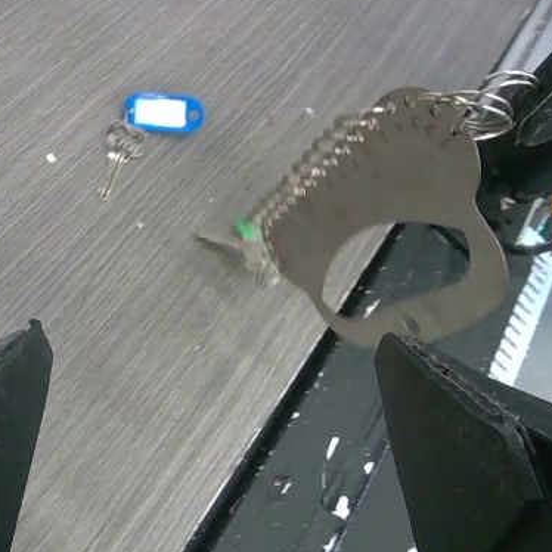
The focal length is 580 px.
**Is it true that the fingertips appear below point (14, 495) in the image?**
no

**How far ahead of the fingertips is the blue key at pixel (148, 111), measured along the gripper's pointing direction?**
~21.5 centimetres

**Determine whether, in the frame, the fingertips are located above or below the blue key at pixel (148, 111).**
below

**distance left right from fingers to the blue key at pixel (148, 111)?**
left: 4.4 centimetres

